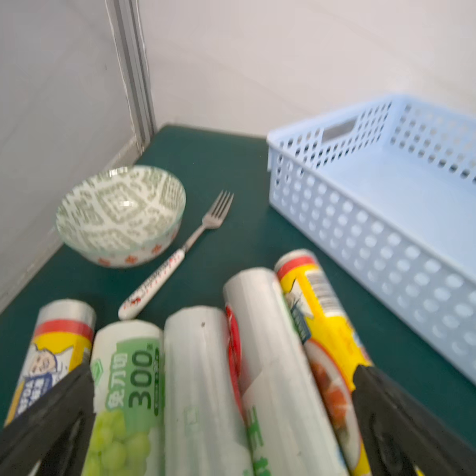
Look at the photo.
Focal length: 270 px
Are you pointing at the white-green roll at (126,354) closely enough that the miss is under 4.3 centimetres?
No.
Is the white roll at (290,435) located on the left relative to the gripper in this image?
No.
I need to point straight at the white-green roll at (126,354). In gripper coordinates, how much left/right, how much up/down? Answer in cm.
6.2 centimetres left, then 4.7 centimetres down.
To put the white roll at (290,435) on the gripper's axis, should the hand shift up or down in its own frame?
Down.
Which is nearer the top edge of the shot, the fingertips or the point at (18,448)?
The fingertips.
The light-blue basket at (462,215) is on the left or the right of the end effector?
Right.
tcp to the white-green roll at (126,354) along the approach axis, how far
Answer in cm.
5.1 centimetres.
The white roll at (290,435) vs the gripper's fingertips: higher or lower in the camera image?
Lower.
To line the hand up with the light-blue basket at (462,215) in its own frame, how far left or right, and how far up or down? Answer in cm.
28.4 centimetres right, then 3.9 centimetres down.
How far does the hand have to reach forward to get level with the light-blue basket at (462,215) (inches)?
9.2 inches.
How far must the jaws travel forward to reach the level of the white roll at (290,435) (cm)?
1.7 centimetres.
